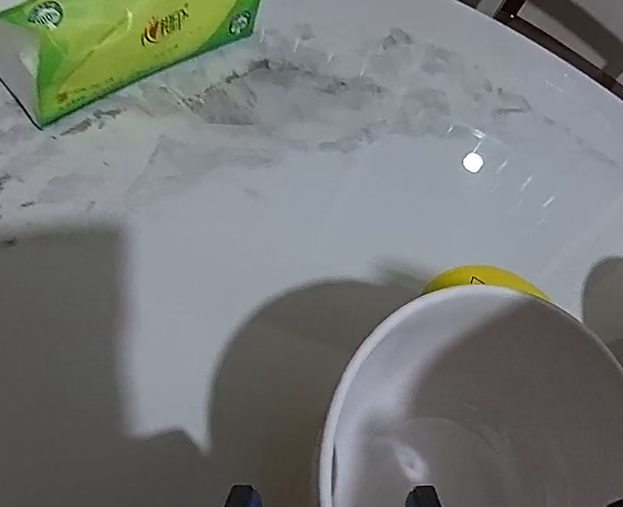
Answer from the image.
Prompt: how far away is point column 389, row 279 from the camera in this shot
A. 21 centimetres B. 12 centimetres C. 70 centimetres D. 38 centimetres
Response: A. 21 centimetres

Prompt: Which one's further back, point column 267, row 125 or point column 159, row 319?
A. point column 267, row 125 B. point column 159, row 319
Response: A. point column 267, row 125

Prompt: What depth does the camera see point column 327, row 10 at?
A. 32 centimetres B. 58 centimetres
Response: A. 32 centimetres

